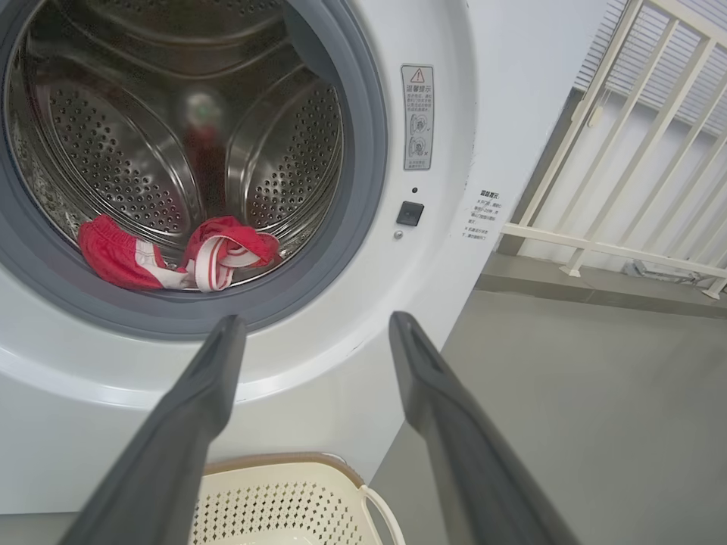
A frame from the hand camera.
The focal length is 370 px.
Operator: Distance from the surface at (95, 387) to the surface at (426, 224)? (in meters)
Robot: 0.362 meters.
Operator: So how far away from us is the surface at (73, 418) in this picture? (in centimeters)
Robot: 33.0 centimeters.
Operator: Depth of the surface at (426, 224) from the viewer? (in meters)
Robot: 0.358 meters.
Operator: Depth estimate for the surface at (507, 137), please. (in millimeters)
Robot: 318 millimeters.
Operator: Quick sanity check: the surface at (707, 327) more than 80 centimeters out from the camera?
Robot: Yes.
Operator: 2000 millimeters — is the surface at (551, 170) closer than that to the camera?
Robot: Yes.
